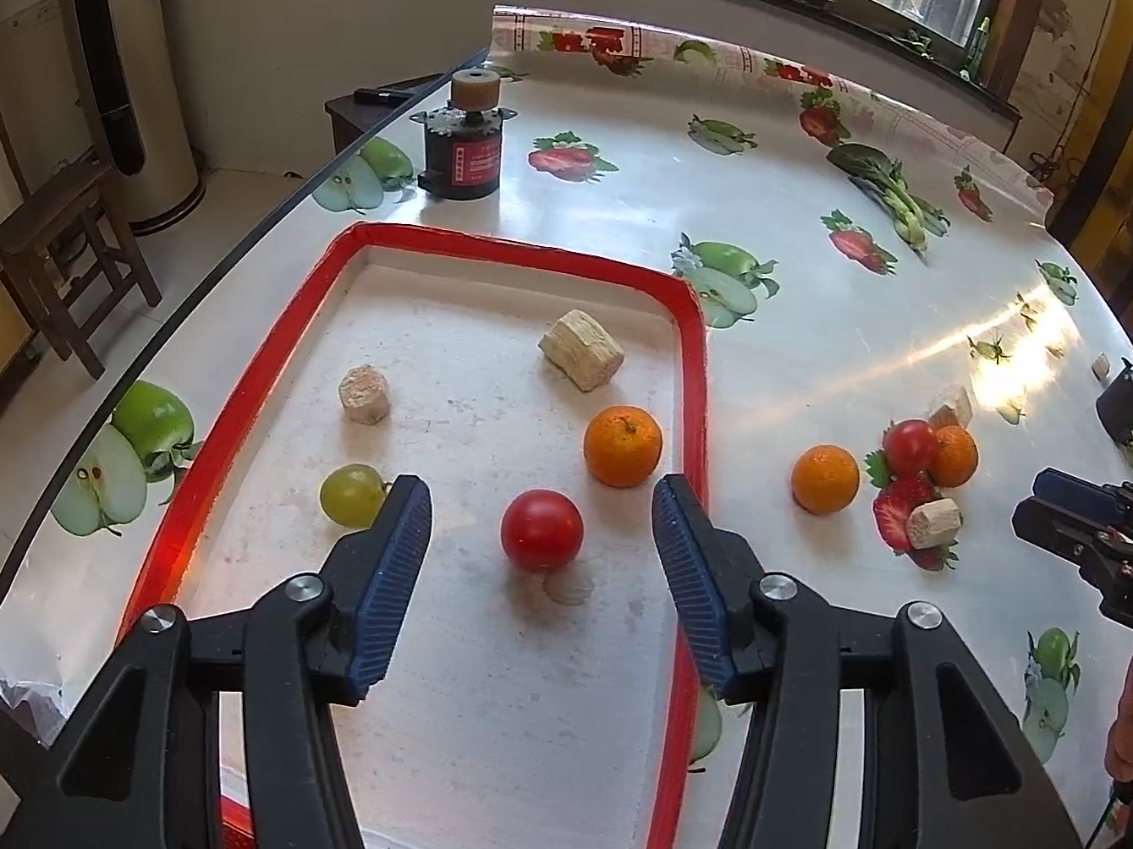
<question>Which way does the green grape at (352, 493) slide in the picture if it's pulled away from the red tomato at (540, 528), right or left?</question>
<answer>Left.</answer>
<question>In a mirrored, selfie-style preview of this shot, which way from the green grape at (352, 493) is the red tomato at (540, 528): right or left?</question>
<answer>Left.</answer>
